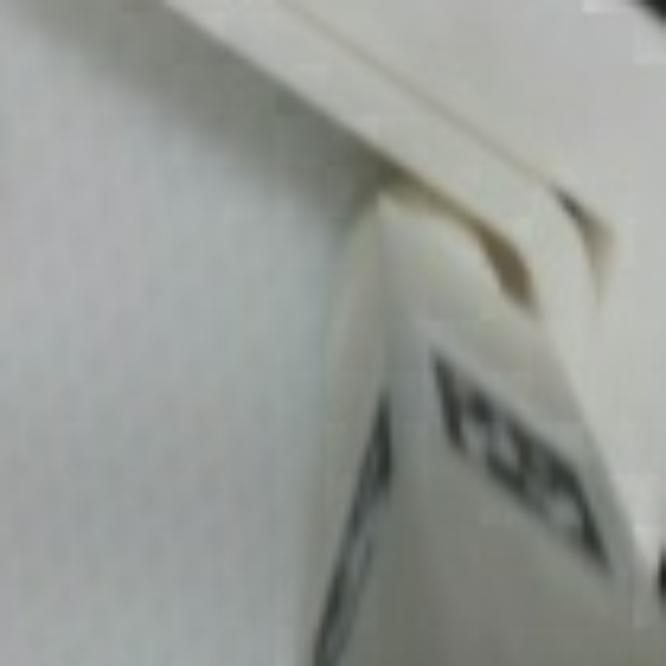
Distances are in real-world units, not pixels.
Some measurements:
* **line length point (x=528, y=393) to point (x=124, y=67):** 98 mm
* **proximity winner point (x=611, y=547) vs point (x=304, y=432):** point (x=611, y=547)
* **range point (x=304, y=432) to point (x=617, y=54):** 74 mm
* **point (x=649, y=438) → point (x=406, y=438) length:** 83 mm
* **depth to point (x=124, y=67):** 189 mm
* **camera depth of point (x=528, y=393):** 119 mm
* **closer one (point (x=649, y=438), point (x=406, y=438)):** point (x=406, y=438)
* **point (x=617, y=54) range from camera:** 161 mm
